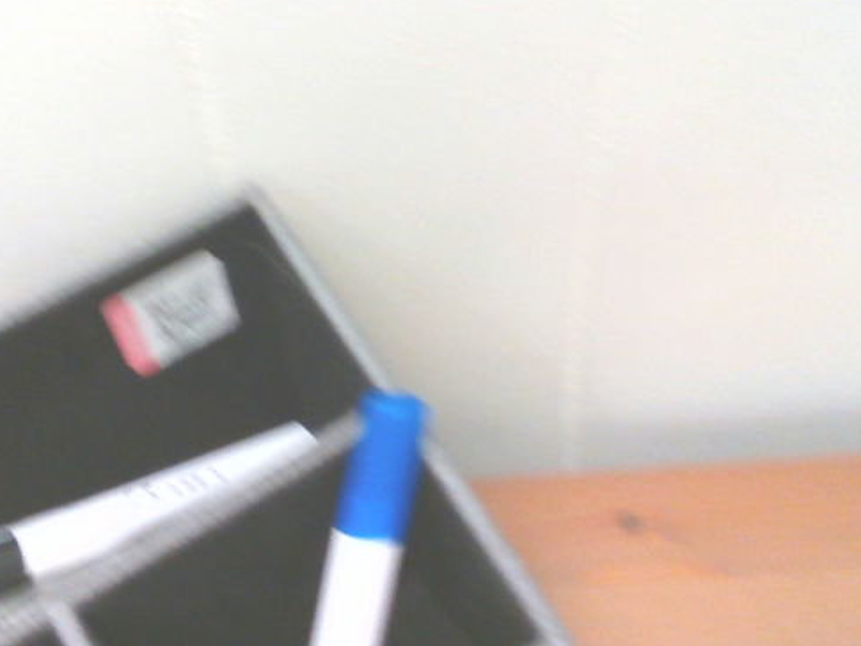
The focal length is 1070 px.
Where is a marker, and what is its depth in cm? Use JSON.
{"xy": [384, 467], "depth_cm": 26.1}
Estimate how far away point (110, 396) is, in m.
0.31
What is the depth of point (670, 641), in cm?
31.3
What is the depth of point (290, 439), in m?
0.35
